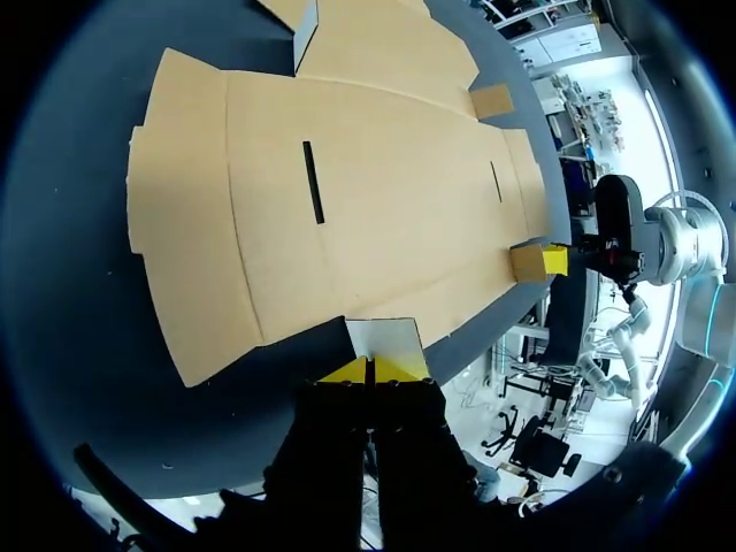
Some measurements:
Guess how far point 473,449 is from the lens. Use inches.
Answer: approx. 69.9in
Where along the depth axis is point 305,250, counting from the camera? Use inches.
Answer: approx. 4.3in
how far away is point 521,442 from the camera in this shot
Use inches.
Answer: approx. 66.7in
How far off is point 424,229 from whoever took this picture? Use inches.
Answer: approx. 6.0in
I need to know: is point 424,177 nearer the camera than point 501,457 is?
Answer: yes
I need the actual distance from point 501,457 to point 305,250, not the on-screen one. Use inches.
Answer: approx. 136.5in
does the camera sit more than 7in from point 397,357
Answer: no
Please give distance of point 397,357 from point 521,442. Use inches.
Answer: approx. 112.4in
